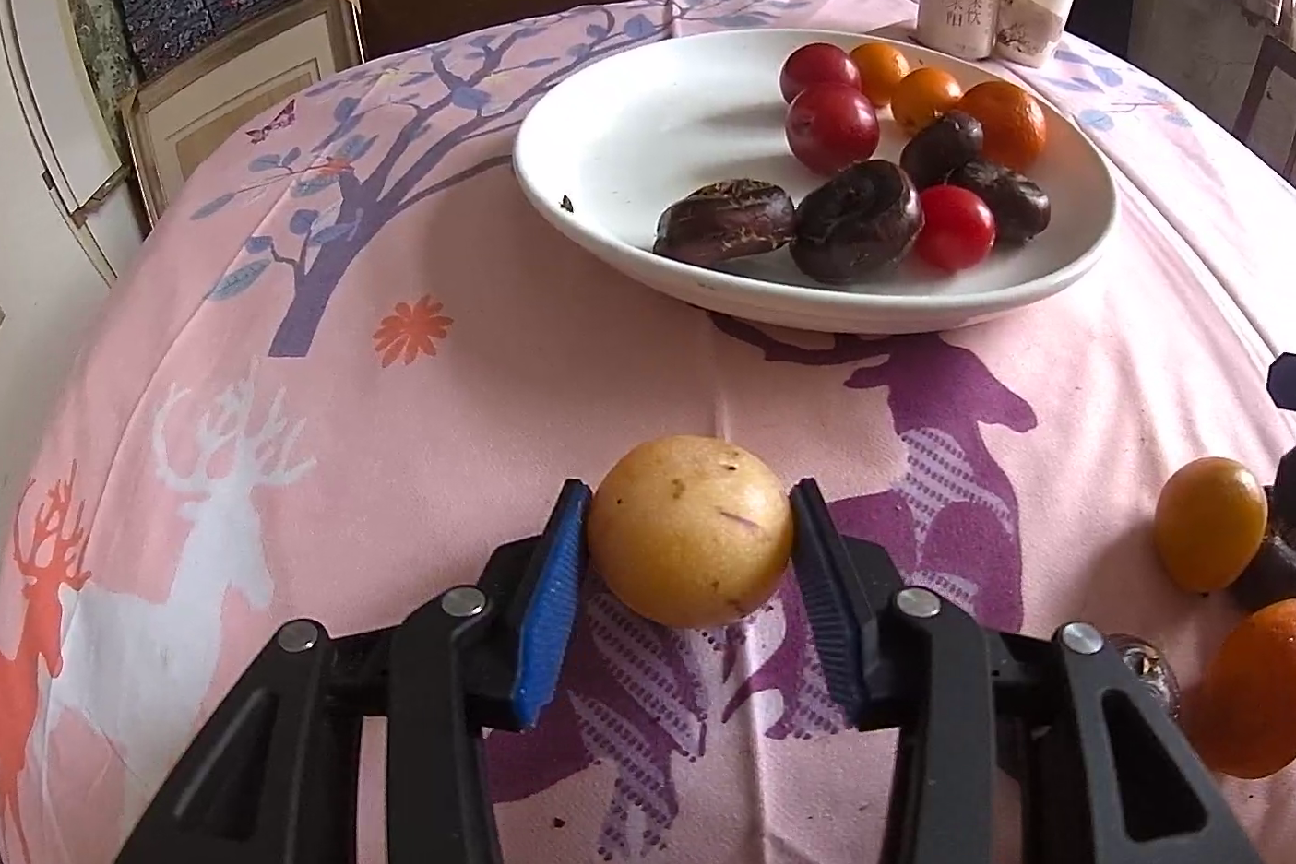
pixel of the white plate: (604, 136)
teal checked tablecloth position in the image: not in frame
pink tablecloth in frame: yes
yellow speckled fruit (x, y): (691, 543)
